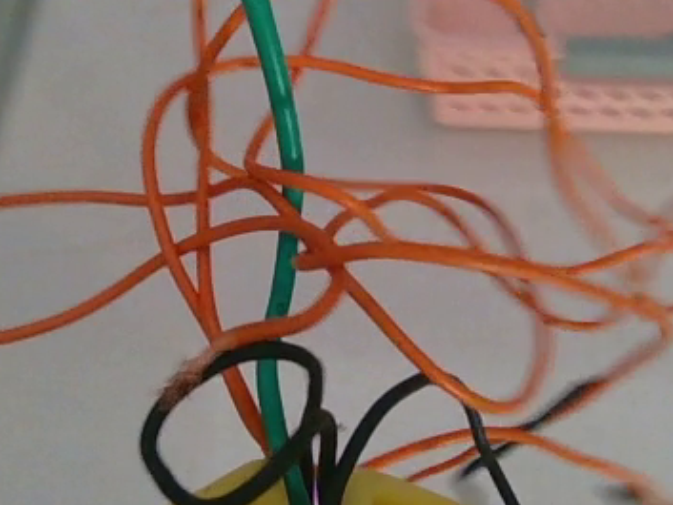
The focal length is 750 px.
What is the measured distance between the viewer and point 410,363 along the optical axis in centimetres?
35.1

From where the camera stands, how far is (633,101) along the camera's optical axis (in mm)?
358

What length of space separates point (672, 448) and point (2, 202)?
14.23 inches

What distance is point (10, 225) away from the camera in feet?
1.347

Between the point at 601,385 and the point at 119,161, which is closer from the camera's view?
the point at 601,385

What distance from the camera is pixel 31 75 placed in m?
0.453

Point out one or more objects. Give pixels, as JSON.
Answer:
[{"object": "green cable", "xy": [286, 132]}, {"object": "orange cable", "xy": [460, 269]}]

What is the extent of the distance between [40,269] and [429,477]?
0.228 m

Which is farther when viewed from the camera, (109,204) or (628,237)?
(109,204)

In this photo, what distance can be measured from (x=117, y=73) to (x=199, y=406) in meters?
0.214

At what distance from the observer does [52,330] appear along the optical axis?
38.1 centimetres

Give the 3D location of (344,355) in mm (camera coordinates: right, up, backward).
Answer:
(3, -49, -360)

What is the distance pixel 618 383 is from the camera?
0.341m

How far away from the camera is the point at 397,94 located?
41.7cm

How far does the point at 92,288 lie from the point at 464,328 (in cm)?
19.1

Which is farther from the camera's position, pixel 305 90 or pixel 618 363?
pixel 305 90

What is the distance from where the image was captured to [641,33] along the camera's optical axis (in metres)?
0.411

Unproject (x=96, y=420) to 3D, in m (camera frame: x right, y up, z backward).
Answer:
(-0.116, -0.081, -0.361)
